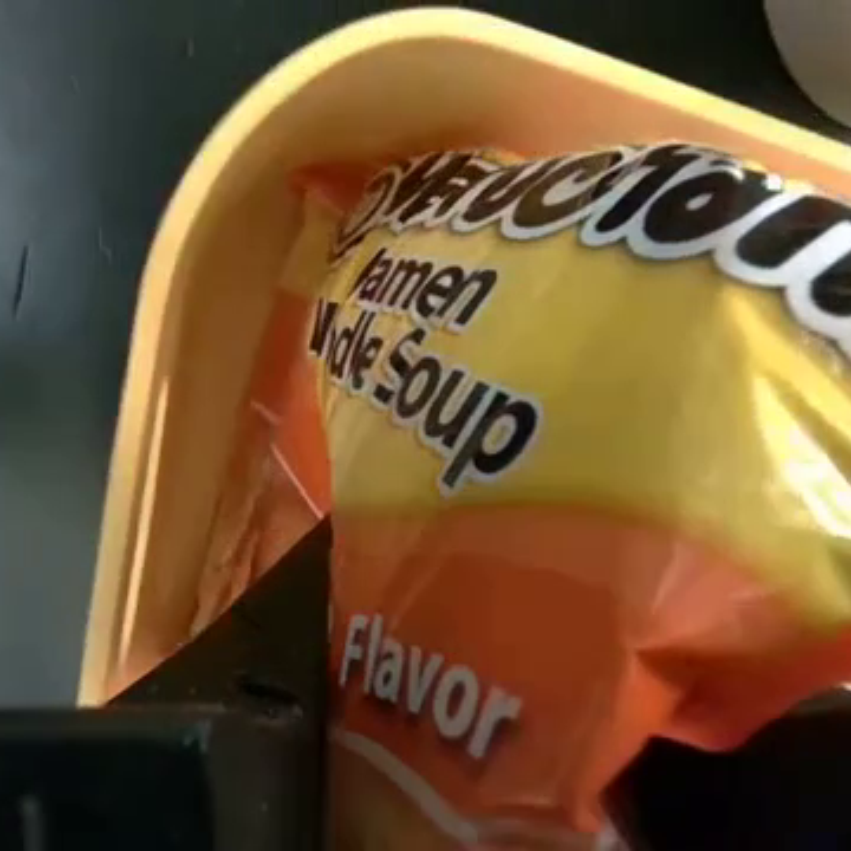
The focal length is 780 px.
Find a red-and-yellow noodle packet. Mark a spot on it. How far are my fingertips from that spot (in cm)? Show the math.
Where the fingertips would meet: at (456, 557), depth ≈ 10.9 cm
Red-and-yellow noodle packet: at (696, 417), depth ≈ 5.4 cm
Ahead = object depth − fingertip depth = 5.4 − 10.9 = -5.5 cm
Right of the fingertips ≈ 1.2 cm
Down from the fingertips ≈ -1.9 cm
Distance = √(ahead² + right² + down²) = √((-5.5)² + 1.2² + (-1.9)²) = 5.9 cm
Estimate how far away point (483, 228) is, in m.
0.077
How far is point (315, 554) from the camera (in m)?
0.089
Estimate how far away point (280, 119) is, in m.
0.081
